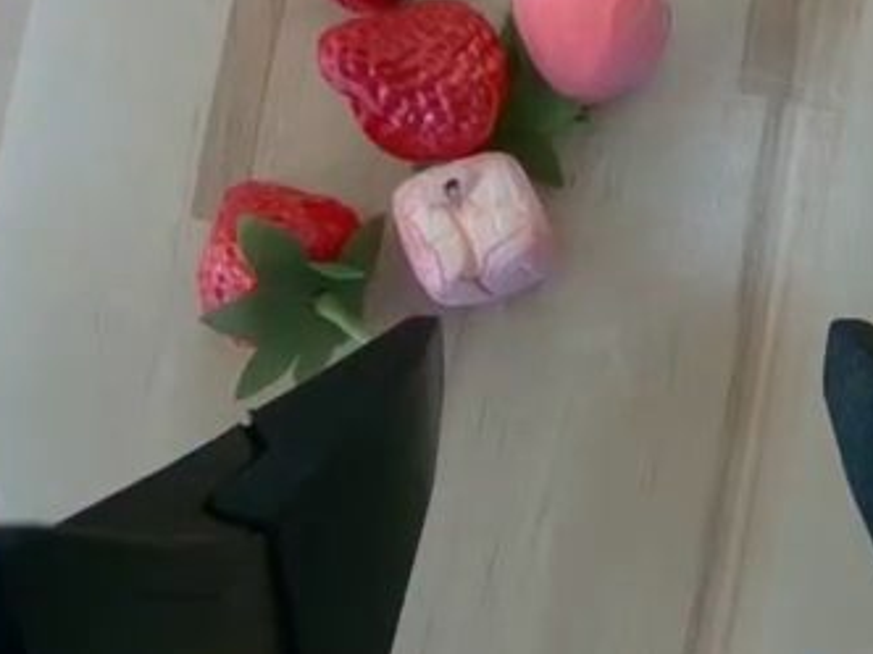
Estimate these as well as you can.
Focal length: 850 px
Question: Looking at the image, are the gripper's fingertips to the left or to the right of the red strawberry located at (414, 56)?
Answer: right

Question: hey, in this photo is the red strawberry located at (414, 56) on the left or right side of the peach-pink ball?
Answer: left

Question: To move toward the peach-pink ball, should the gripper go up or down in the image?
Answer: up

